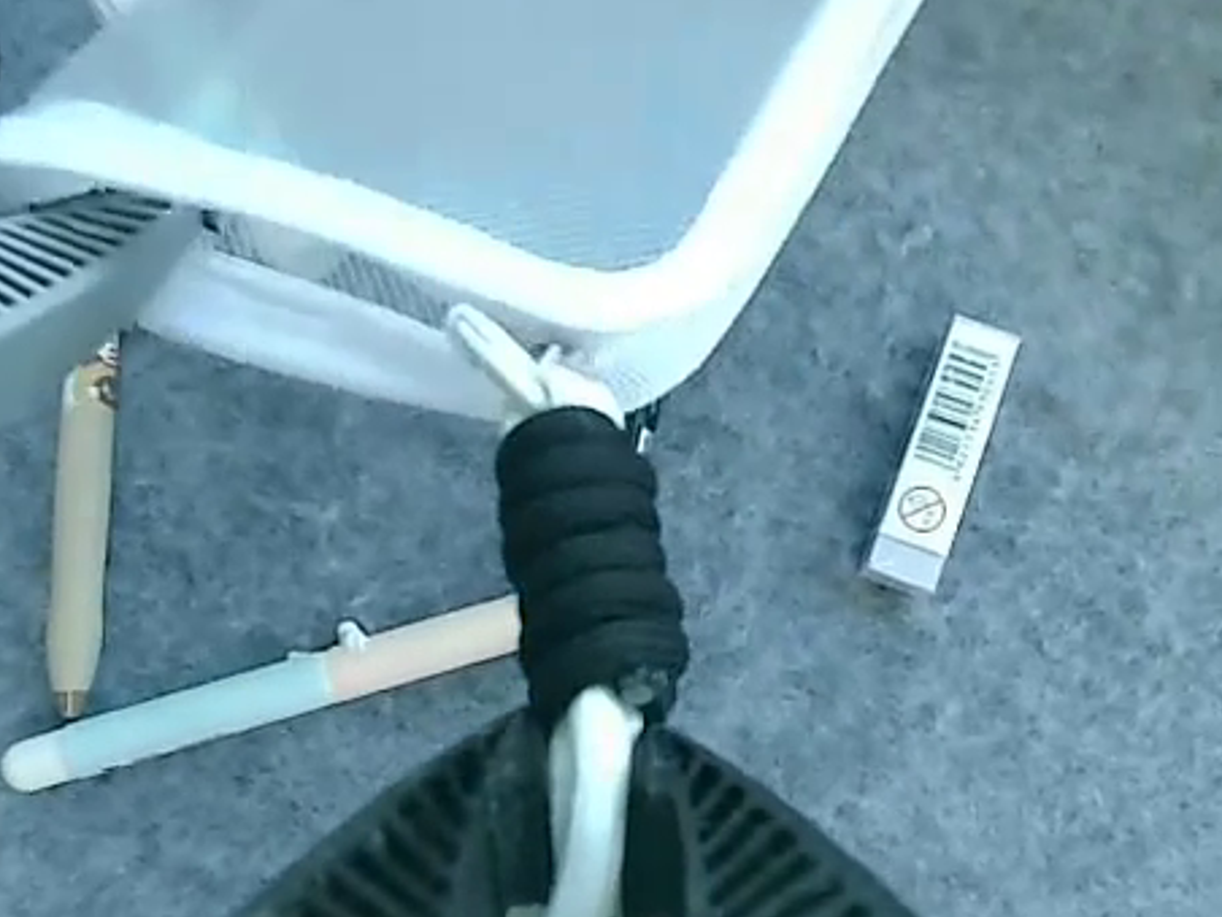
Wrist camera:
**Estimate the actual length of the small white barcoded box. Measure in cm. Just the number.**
6.1

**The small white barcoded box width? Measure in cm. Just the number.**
1.6

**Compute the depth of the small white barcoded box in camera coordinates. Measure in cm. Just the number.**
26.3

